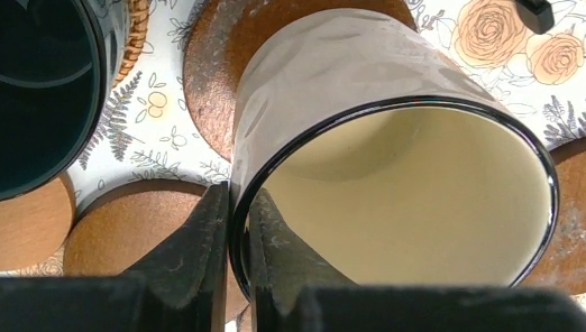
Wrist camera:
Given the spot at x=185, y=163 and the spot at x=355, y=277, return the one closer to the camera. spot at x=355, y=277
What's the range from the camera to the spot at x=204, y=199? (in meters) 0.128
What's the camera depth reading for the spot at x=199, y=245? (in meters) 0.095
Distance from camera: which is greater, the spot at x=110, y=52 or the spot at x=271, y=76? spot at x=271, y=76
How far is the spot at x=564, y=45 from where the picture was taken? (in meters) 0.245
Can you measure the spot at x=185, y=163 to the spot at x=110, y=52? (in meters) 0.116
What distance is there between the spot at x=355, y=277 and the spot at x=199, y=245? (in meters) 0.079
